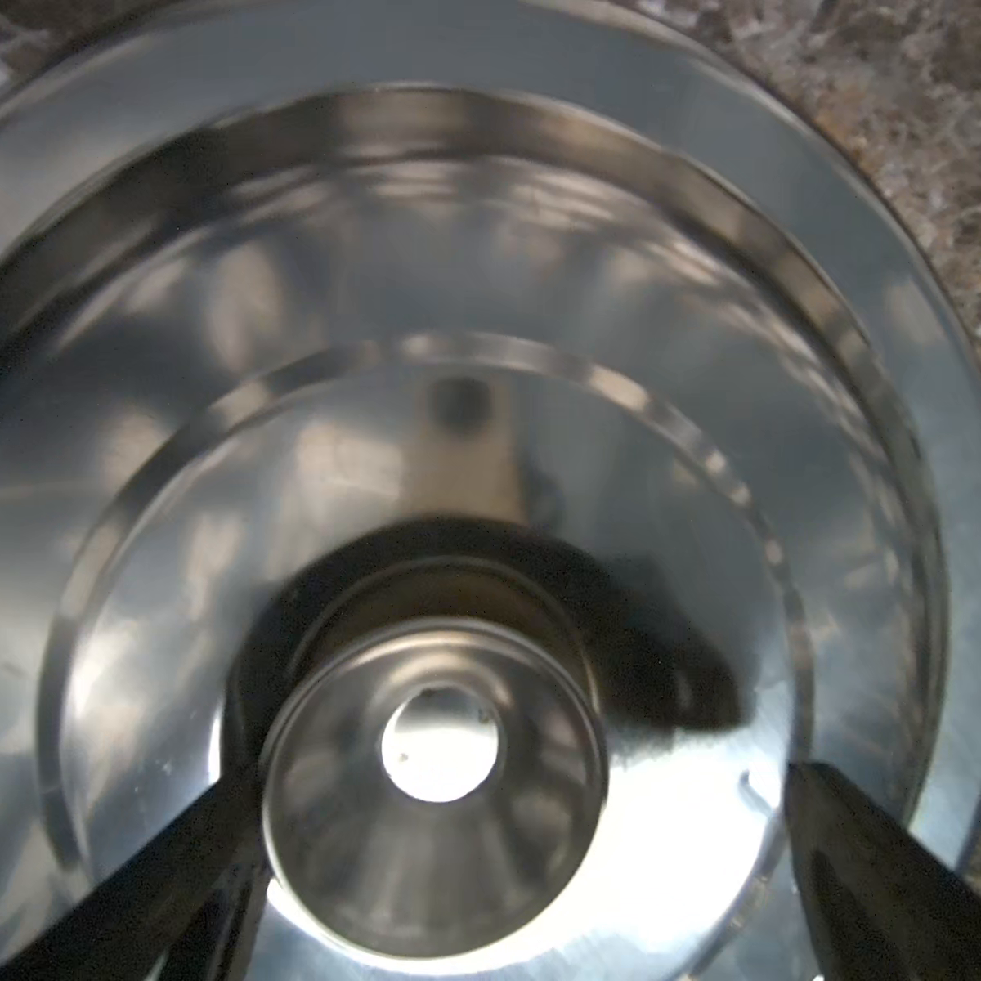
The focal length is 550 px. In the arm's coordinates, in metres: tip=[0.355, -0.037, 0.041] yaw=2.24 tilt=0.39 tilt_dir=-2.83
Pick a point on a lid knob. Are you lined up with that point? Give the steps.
Lid knob: at (436, 839)
Going straight down, the gripper lands at: (528, 778)
Error right in the picture ~ -0.015 m
Error up in the picture ~ -0.010 m
Picture right, in the arm's axes = (cos(yaw), sin(yaw)) = (cos(2.24), sin(2.24)) = (-0.620, 0.784)
Picture up, in the arm's axes = (-sin(yaw), cos(yaw)) = (-0.784, -0.620)
Move = error right * picture right + error up * picture up = -0.015 * (-0.620, 0.784) + (-0.010) * (-0.784, -0.620) = (0.017, -0.006) m
Goal = tip + move = (0.355, -0.037) + (0.017, -0.006) = (0.372, -0.043) m
Distance to move = sqrt(0.017**2 + (-0.006)**2) = 0.018 m
Lined up (within 0.02 m)? 0.018 < 0.02, so yes
